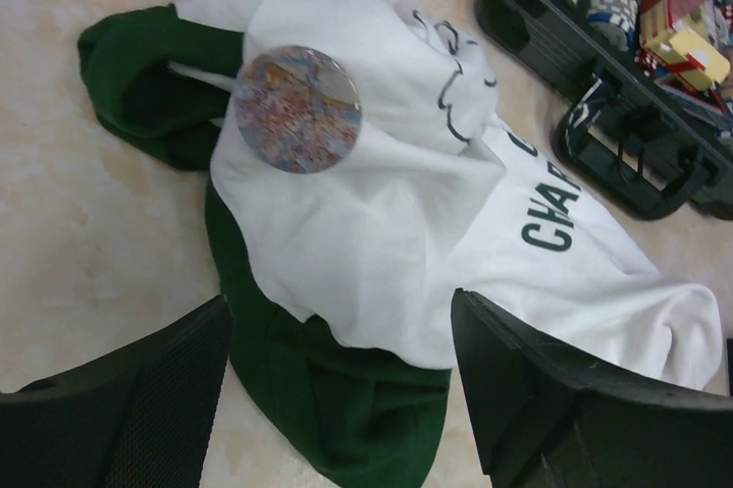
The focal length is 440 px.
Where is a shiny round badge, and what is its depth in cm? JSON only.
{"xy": [296, 94], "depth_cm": 14.3}
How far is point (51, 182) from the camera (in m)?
0.193
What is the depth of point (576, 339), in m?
0.255
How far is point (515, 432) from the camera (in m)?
0.093
